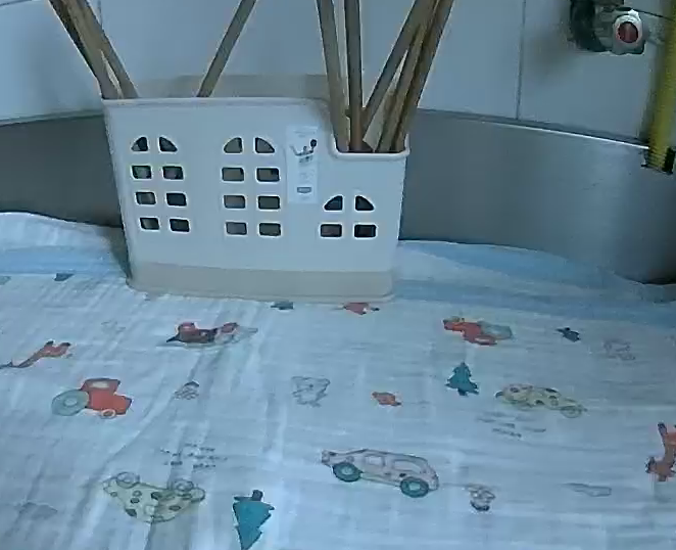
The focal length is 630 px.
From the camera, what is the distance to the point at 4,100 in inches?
19.28

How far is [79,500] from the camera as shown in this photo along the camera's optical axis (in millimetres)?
256

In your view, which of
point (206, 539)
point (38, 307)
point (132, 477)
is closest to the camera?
point (206, 539)

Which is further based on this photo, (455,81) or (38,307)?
(455,81)

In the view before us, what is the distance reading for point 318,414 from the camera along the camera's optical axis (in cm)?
32.1

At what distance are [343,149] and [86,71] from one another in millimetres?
249

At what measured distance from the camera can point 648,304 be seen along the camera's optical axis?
44.6 cm

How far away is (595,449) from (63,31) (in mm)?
490

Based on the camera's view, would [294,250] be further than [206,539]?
Yes

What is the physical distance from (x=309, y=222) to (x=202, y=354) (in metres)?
0.11

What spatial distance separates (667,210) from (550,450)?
28.3 centimetres

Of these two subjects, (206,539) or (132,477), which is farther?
(132,477)

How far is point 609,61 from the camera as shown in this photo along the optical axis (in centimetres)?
45.5

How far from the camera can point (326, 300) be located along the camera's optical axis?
43.2 cm

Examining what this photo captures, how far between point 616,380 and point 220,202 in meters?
0.27

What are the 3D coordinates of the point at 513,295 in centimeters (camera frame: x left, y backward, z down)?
(-12.9, -45.3, 1.2)

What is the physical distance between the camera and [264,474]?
278 mm

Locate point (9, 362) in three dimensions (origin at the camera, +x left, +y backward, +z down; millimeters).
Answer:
(204, -353, 50)

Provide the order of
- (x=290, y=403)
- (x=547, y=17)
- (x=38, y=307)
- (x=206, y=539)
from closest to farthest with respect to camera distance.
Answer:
(x=206, y=539), (x=290, y=403), (x=38, y=307), (x=547, y=17)

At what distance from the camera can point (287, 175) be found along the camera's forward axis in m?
0.39

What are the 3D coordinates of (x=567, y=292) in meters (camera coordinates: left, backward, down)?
(-0.178, -0.466, 0.008)

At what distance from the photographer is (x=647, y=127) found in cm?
47.3

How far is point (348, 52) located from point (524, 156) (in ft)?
0.66
